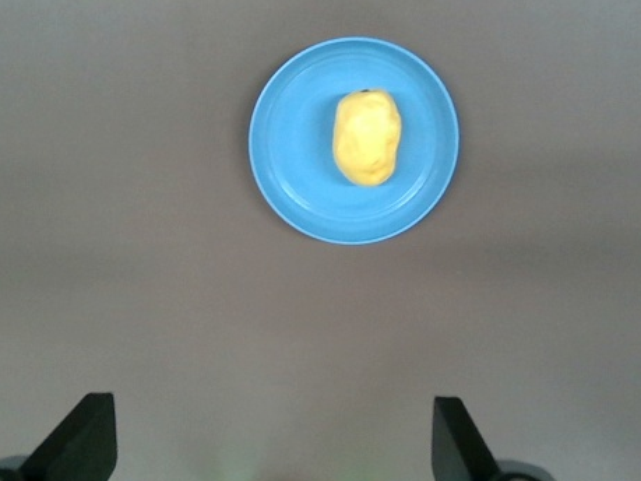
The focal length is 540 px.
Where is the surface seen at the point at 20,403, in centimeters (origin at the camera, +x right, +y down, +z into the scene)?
(-35.1, 19.0, 63.4)

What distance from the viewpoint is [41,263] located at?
57.3cm

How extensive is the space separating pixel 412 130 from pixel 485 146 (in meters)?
0.07

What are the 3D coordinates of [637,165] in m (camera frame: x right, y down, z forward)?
(0.312, -0.074, 0.529)

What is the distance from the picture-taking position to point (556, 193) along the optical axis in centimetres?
53.9

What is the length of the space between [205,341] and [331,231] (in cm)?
19.3

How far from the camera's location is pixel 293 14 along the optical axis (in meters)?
0.48

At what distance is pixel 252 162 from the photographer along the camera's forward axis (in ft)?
1.68

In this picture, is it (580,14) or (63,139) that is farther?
(63,139)

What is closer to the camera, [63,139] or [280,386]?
[63,139]

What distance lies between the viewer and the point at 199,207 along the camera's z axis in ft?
1.80

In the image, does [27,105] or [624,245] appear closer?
[27,105]

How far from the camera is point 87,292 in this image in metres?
0.58

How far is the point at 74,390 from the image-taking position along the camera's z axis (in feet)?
2.06

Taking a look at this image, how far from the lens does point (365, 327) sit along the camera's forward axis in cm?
59.3

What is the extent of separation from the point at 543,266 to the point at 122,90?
18.11 inches

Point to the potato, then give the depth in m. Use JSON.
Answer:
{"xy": [365, 137], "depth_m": 0.471}

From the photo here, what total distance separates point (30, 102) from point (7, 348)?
282 millimetres
